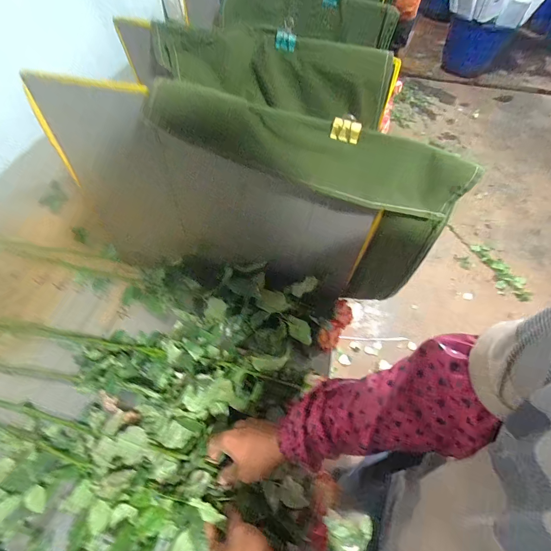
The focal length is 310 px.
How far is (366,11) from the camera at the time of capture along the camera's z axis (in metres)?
0.660

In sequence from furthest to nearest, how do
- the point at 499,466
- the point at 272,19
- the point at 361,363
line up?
1. the point at 361,363
2. the point at 272,19
3. the point at 499,466

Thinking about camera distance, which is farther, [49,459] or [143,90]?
[49,459]

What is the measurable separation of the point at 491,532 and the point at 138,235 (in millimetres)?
631

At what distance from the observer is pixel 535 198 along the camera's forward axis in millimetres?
1922

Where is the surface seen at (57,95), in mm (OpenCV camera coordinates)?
(-281, -232, 406)

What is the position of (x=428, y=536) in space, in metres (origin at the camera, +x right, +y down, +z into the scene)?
(0.133, 0.227, 0.273)

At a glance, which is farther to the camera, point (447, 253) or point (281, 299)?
point (447, 253)

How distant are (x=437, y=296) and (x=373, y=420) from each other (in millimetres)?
1339

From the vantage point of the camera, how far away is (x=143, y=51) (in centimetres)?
56.1

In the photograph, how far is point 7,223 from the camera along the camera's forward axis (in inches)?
29.94

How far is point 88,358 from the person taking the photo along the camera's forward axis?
56.6 cm

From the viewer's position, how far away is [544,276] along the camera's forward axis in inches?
63.41

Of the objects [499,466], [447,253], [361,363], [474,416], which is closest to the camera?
[499,466]

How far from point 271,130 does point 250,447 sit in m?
0.426

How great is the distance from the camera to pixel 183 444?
51.7 cm

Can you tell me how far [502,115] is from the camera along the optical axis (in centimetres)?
222.6

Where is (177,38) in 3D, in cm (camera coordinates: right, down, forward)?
(-16.2, -39.2, 51.9)

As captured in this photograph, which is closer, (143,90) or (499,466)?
(499,466)

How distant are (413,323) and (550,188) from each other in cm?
134.9

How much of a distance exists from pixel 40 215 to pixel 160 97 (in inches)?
23.32

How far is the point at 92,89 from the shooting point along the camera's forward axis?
39.4cm

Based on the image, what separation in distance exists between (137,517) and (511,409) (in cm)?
49.9
